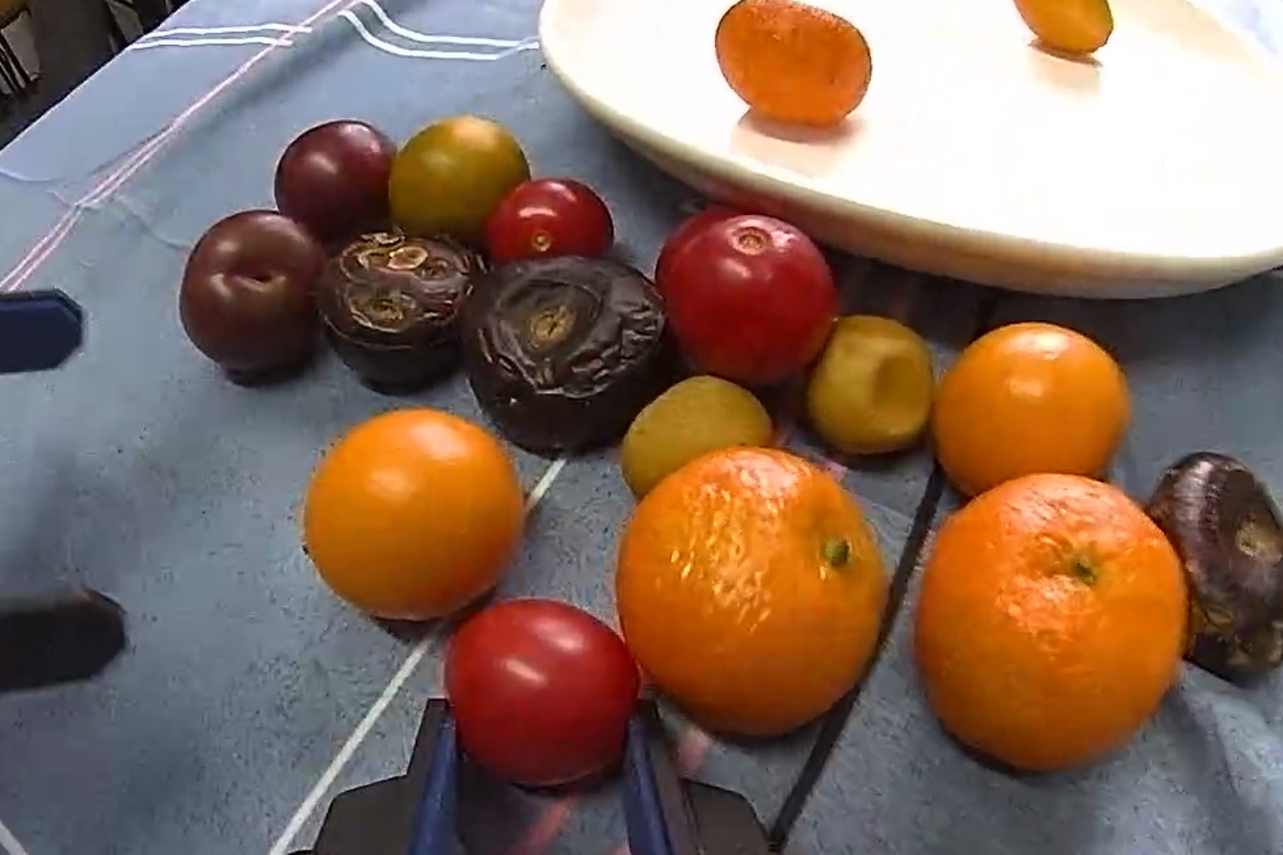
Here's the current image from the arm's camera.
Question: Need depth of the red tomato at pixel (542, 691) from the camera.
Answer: approximately 11.5 cm

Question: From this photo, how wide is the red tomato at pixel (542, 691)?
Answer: approximately 2.9 cm

